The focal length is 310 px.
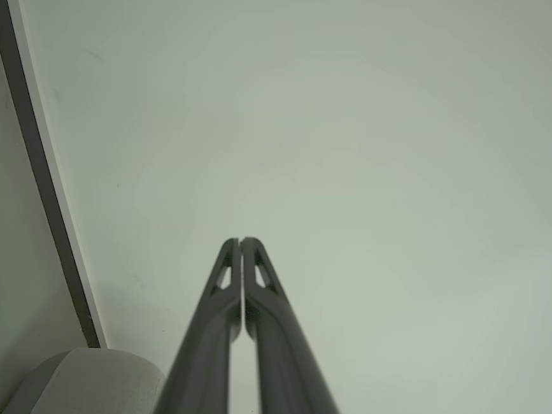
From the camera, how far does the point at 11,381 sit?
0.573m

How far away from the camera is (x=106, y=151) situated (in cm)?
65.9

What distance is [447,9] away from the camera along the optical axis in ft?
2.013

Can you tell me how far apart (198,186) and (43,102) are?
0.372 m

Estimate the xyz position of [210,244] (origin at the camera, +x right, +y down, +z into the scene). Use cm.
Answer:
(-16.8, 9.7, 78.2)

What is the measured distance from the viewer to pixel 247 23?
0.590m

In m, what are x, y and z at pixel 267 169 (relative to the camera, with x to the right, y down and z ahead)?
(-0.021, -0.085, 0.714)

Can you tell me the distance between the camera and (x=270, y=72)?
630mm

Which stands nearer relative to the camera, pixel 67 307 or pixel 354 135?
pixel 354 135

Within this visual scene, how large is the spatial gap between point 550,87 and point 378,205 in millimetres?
400

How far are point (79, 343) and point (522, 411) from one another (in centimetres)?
155.1

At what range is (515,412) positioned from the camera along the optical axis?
1155 millimetres

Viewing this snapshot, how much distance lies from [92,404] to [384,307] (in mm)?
766

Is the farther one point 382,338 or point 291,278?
point 382,338

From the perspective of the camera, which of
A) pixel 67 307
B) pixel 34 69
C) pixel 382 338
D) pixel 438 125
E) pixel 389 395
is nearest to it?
pixel 34 69

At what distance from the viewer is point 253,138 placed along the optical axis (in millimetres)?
681

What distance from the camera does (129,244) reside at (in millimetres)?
761

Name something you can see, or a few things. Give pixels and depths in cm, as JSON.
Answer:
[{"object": "bare wall", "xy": [367, 139], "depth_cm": 70.6}]
